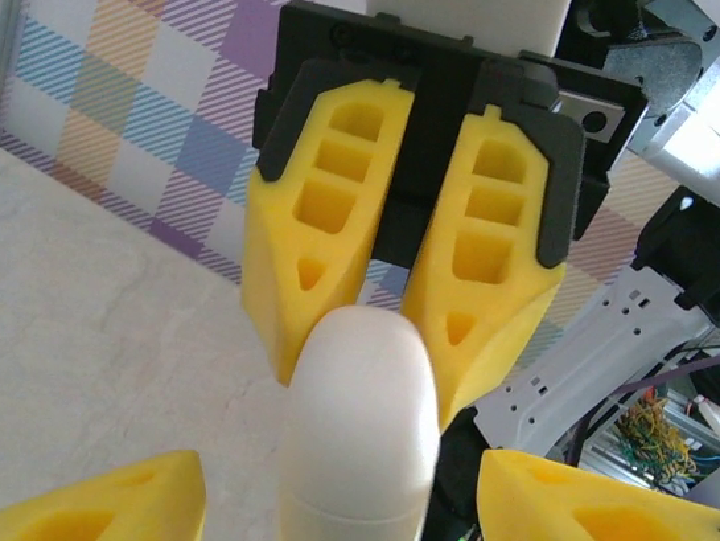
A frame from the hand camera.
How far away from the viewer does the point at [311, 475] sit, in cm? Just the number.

6.7

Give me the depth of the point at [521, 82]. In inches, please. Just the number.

4.6

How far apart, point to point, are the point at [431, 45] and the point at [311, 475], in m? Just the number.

0.101

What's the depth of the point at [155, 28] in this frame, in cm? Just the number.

69.0

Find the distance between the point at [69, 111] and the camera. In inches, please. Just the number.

29.5

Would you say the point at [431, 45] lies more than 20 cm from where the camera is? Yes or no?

No.

